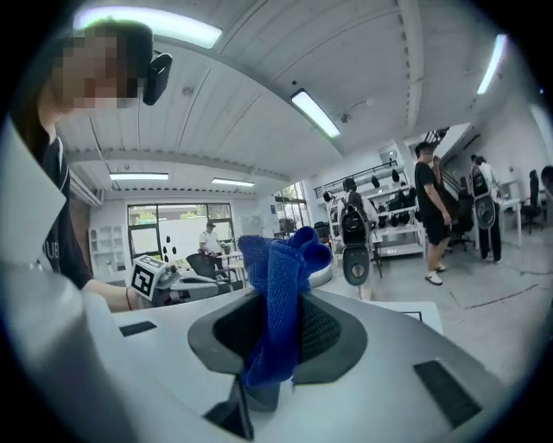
Query: What depth would a depth sensor at the camera report for pixel (341, 252) in metres? Answer in a sentence.
Result: From the viewpoint of this photo, pixel (341, 252) is 2.7m away.
Query: Is pixel (201, 185) out past 2m from the camera? Return a boolean.
Result: True
Query: Check which of pixel (295, 170) and pixel (365, 215) is farther from the camera. Answer in a sentence.
Result: For pixel (295, 170) versus pixel (365, 215), the deeper object is pixel (295, 170).
Query: Tell me the distance from the viewpoint to pixel (236, 139). Give it in metres. Answer in a sentence.
Result: From the viewpoint of this photo, pixel (236, 139) is 2.2m away.
Query: Guess how far pixel (380, 176) is from the lens. Give it in metres. Answer in a sentence.
Result: The camera depth at pixel (380, 176) is 2.3m.
